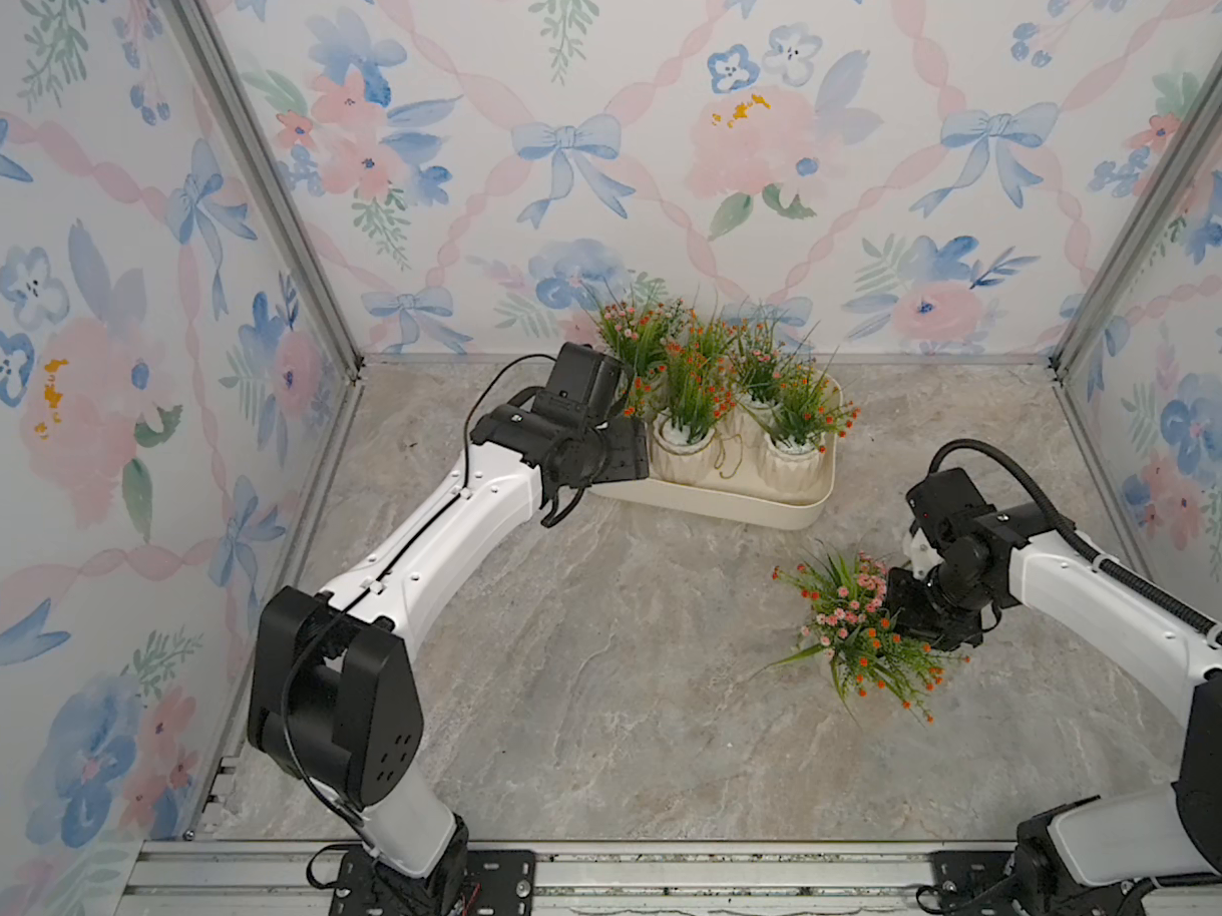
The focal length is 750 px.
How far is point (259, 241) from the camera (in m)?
1.017
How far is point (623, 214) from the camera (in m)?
1.072
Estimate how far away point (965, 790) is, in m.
0.824
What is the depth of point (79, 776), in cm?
69.9
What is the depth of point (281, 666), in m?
0.460
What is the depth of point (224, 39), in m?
0.877
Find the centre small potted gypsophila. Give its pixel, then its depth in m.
(757, 360), 1.039 m
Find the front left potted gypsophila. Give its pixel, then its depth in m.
(806, 403), 0.983 m
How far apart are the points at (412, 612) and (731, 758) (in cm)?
50.7
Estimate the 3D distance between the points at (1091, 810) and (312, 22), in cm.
112.3
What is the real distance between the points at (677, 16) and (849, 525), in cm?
68.1
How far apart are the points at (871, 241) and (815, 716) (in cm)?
66.7
